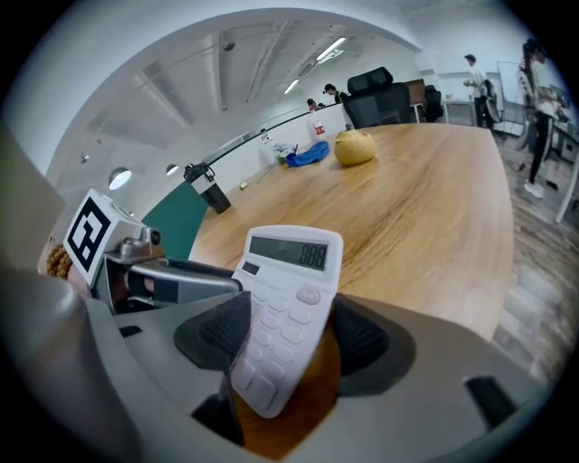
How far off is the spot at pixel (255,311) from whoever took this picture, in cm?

9.3

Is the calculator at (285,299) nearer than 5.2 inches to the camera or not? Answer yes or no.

yes

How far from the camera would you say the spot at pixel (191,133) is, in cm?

375.8

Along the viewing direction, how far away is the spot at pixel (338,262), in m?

0.090

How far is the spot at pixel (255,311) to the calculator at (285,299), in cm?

2.7

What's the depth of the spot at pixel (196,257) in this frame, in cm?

30.5

